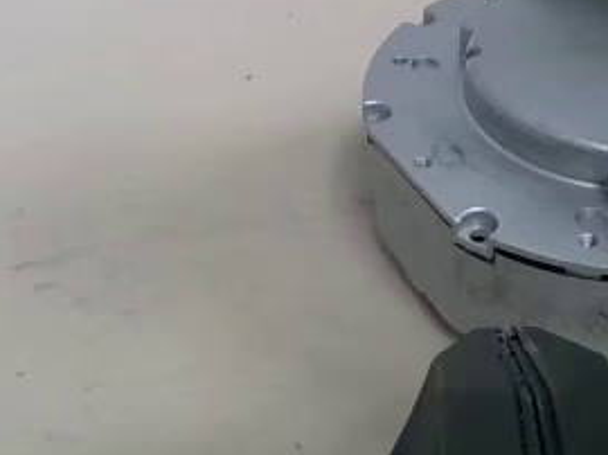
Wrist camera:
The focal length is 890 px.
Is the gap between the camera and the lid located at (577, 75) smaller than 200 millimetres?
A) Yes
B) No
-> A
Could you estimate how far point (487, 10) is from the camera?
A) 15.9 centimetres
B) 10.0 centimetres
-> A
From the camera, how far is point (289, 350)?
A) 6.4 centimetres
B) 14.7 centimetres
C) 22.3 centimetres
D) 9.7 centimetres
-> B
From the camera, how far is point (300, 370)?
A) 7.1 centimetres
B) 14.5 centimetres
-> B
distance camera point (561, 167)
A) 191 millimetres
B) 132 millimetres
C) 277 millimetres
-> B
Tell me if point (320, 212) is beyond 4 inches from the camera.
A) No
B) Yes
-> B
